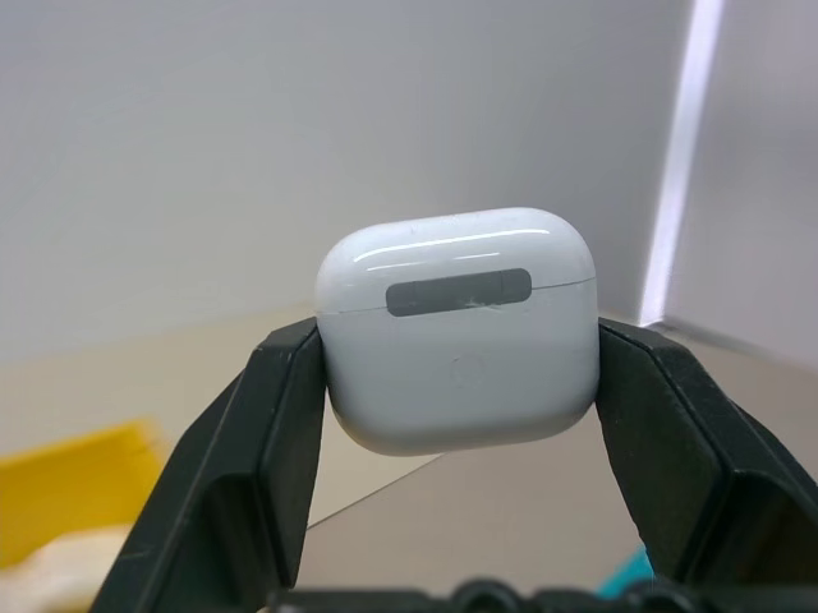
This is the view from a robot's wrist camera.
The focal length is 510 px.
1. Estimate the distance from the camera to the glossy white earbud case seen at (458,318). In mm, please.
87 millimeters.
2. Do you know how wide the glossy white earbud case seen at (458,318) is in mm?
49 millimeters.
